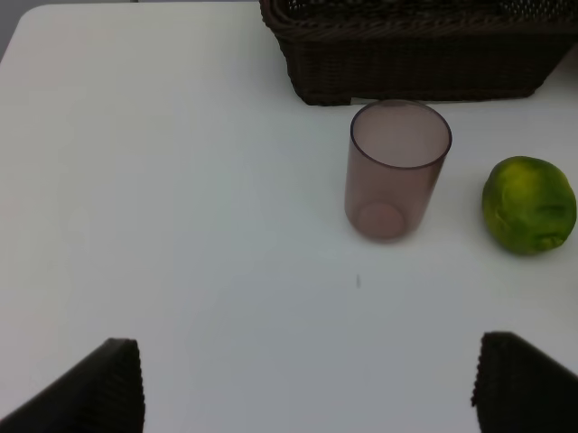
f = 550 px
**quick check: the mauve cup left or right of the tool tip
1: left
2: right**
2

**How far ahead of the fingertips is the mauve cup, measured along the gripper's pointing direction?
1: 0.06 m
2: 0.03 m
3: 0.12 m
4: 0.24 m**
4

